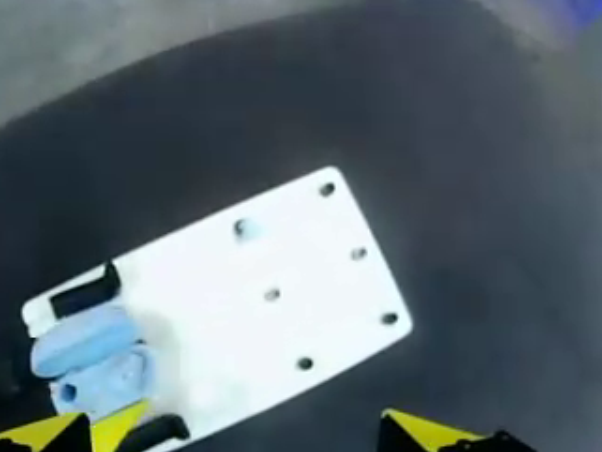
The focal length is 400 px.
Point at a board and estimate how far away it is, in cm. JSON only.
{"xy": [240, 295], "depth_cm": 31.0}
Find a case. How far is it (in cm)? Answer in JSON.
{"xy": [92, 359], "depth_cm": 15.0}
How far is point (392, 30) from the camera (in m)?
0.364
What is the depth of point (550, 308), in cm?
33.2
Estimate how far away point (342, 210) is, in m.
0.325
